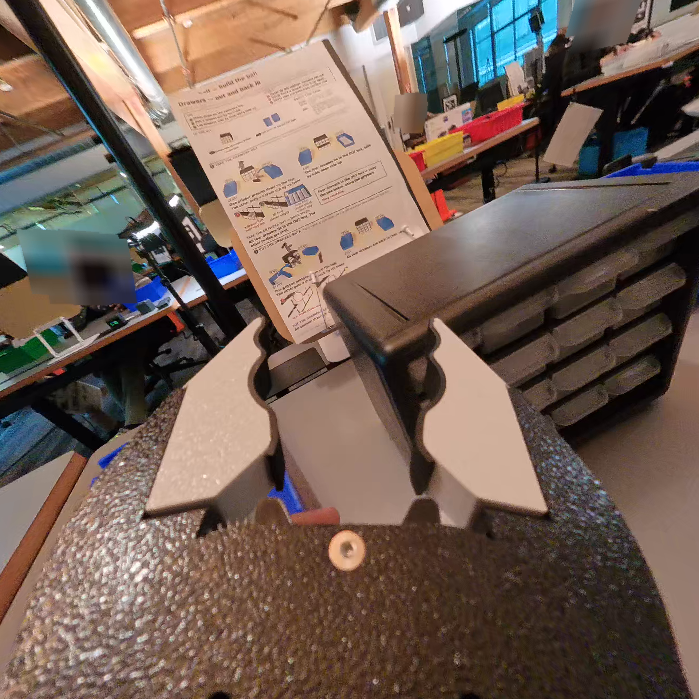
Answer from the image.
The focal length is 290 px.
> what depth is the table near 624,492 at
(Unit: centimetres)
I'd estimate 25.2 centimetres.
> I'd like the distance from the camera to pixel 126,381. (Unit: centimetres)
184.6 centimetres or so.
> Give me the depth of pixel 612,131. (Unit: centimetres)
Its depth is about 250.8 centimetres.
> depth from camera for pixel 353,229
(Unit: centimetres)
Roughly 49.3 centimetres from the viewpoint.
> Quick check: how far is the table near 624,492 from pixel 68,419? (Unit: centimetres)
Close to 271.5 centimetres.
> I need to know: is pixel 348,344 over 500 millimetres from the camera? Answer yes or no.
no
